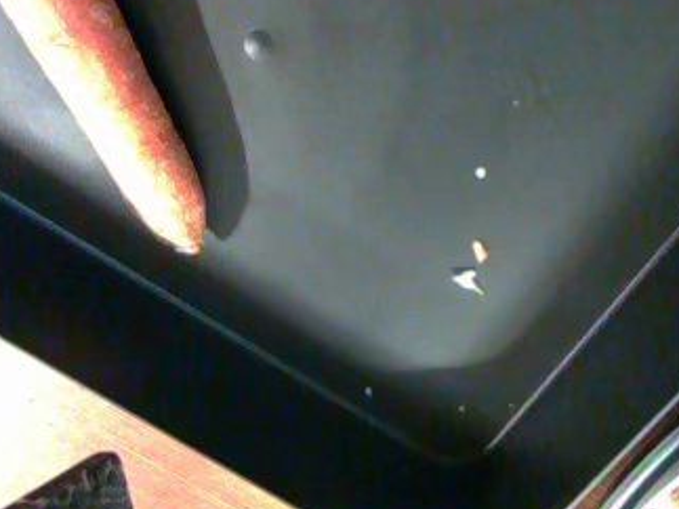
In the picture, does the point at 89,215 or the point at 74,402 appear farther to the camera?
the point at 74,402

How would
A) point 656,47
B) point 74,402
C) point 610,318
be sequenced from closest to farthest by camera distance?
point 656,47
point 610,318
point 74,402

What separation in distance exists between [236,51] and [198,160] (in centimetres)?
3.4

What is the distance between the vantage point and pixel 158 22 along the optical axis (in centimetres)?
19.0

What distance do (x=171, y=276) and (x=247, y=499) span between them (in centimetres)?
8.9

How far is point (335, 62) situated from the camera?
0.604 feet

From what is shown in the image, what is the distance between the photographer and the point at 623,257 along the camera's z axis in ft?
0.614

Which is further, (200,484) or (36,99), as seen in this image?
(200,484)

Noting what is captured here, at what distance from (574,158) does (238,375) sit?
0.117 m

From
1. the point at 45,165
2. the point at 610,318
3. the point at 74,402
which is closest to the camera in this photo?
the point at 610,318

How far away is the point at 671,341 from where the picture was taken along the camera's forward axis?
165 millimetres

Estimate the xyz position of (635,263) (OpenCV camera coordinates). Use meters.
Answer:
(0.085, 0.003, 0.187)

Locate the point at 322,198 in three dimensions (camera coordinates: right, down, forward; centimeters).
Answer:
(-0.4, -1.6, 19.9)

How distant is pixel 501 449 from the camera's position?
0.700 ft

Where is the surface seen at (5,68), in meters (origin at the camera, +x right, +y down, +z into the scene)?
(-0.094, -0.053, 0.204)

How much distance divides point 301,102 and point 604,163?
0.277ft

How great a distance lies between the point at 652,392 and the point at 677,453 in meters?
0.045

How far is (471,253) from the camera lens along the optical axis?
0.196 m

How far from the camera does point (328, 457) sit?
20.2cm

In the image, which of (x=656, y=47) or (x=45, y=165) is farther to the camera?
(x=45, y=165)

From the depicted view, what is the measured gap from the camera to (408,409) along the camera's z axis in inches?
8.62

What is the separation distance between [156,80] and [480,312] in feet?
0.373

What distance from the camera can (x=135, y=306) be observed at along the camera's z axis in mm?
212
